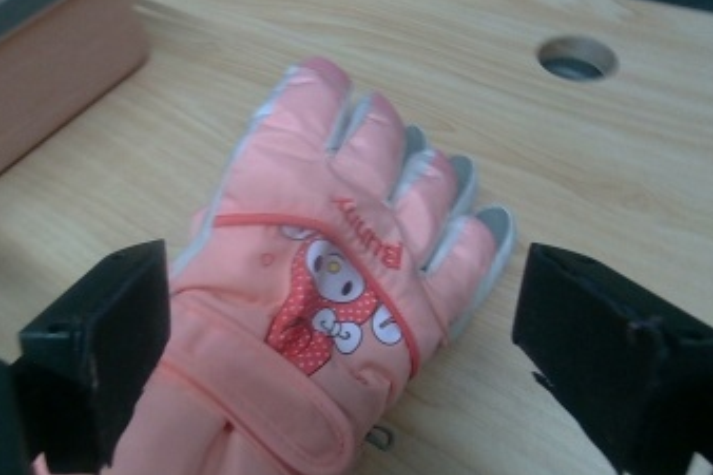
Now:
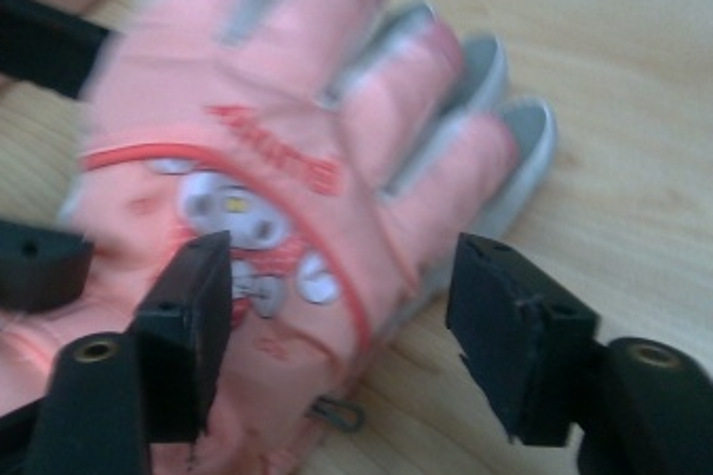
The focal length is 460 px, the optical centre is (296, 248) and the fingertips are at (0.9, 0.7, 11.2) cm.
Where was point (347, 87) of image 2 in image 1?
[395, 192]
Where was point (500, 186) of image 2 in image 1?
[488, 268]
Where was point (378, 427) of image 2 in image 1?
[396, 450]
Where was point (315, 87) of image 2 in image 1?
[382, 191]
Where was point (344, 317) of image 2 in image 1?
[404, 355]
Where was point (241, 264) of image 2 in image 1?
[329, 312]
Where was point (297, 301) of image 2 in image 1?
[370, 342]
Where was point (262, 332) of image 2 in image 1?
[344, 364]
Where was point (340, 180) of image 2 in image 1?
[401, 258]
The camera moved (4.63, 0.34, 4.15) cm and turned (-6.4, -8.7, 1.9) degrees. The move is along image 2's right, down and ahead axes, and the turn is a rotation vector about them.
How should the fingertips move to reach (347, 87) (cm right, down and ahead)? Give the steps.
Match in image 1: (395, 192)
Lens distortion: small
Without the rotation = (395, 192) rotated by (6.4, 8.7, -1.9) degrees = (471, 130)
Shift in x = 471 - 347 = 124 px
Pixels from centre = 471 - 296 = 175 px
Depth = (focal length * move right - pixels from centre * move ahead) / shift = (460 * 4.63 - 175 * 4.15) / 124 = (2129.8 - 726.25) / 124 = 1403.55 / 124 = 11.3 cm
Right of the camera = (x - centre x) * depth / focal length = (347 - 296) * 11.3 / 460 = 1.3 cm
Down from the camera = (y - centre y) * depth / focal length = (87 - 248) * 11.3 / 460 = -4.0 cm
From the fingertips = (right, down, depth) - fingertips = (1.3, -4.0, 11.3) - (0.9, 0.7, 11.2) = (0.4, -4.7, 0.1) cm
Is that point where the fingertips would close? no
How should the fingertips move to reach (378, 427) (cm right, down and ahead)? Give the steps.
Match in image 1: (396, 450)
Lens distortion: small
Without the rotation = (396, 450) rotated by (6.4, 8.7, -1.9) degrees = (472, 394)
Shift in x = 472 - 378 = 94 px
Pixels from centre = 472 - 296 = 176 px
Depth = (focal length * move right - pixels from centre * move ahead) / shift = (460 * 4.63 - 176 * 4.15) / 94 = (2129.8 - 730.4) / 94 = 1399.4 / 94 = 14.9 cm
Right of the camera = (x - centre x) * depth / focal length = (378 - 296) * 14.9 / 460 = 2.7 cm
Down from the camera = (y - centre y) * depth / focal length = (427 - 248) * 14.9 / 460 = 5.8 cm
From the fingertips = (right, down, depth) - fingertips = (2.7, 5.8, 14.9) - (0.9, 0.7, 11.2) = (1.8, 5.1, 3.7) cm
Is that point where the fingertips would close? no
